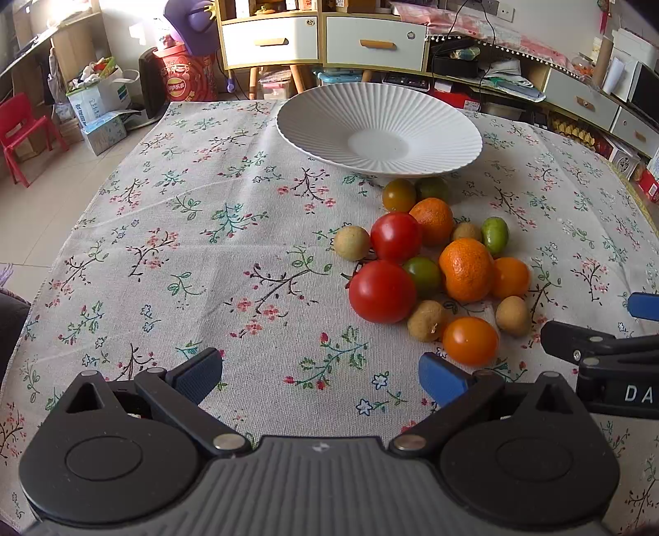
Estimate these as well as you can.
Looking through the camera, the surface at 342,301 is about 20.2 cm away.
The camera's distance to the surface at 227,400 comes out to 16.4 cm.
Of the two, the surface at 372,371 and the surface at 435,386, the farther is the surface at 372,371.
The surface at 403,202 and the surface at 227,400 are 19.5 cm apart.
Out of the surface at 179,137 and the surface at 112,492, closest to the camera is the surface at 112,492.
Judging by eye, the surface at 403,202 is 23.6 cm from the camera.
